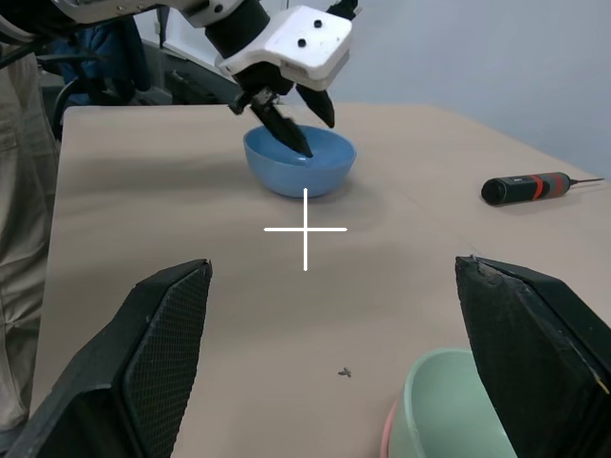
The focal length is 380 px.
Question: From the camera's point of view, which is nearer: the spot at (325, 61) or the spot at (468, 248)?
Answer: The spot at (325, 61).

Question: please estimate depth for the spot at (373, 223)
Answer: 40.7 cm.

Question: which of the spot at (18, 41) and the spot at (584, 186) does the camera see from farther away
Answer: The spot at (584, 186).

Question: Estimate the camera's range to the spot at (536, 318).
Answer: 6.7 cm.

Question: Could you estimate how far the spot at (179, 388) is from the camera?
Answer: 7.7 cm.

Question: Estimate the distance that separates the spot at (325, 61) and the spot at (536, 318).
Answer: 23.9 cm.

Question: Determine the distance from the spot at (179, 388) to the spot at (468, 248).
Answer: 37.3 cm.

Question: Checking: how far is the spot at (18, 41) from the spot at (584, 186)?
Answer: 71.6 cm.

